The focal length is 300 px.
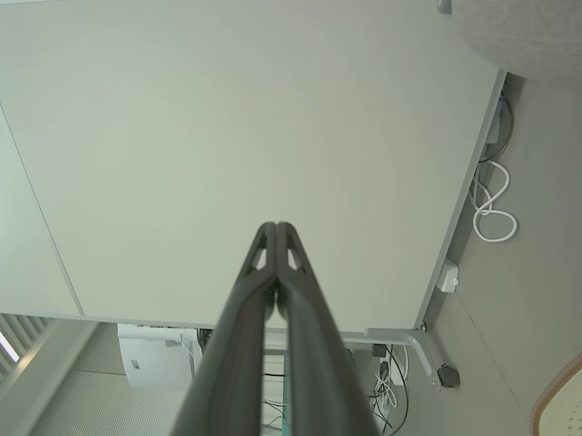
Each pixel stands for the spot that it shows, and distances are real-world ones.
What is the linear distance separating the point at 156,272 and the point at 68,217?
0.296 meters

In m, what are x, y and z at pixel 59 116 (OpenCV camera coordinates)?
(-0.557, -0.244, 0.671)

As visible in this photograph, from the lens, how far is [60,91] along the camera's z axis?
0.642 m

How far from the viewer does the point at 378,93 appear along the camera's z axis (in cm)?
65.6

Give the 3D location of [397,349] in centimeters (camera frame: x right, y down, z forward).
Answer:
(48.5, 60.4, 136.7)

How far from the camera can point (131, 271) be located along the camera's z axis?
3.005 feet

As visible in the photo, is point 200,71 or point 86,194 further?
point 86,194

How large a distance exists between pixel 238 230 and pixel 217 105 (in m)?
0.339

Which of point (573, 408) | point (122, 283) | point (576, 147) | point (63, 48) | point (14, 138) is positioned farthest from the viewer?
point (122, 283)

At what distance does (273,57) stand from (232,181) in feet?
1.001

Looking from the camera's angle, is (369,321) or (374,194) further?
(369,321)

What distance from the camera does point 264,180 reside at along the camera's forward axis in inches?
29.99

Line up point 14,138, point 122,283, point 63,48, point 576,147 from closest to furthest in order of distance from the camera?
1. point 576,147
2. point 63,48
3. point 14,138
4. point 122,283

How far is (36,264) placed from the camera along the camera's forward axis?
2.974ft

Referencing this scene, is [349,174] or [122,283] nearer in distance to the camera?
[349,174]

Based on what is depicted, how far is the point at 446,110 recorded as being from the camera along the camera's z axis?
675 mm

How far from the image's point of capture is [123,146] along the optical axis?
0.711 metres

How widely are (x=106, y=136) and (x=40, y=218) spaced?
36.2 centimetres

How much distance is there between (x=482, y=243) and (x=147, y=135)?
912 millimetres

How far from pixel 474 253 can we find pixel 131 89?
38.53 inches

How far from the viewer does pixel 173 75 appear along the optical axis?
0.634 meters

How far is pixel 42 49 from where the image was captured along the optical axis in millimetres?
596

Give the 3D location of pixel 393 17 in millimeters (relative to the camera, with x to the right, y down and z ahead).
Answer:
(205, -402, 585)
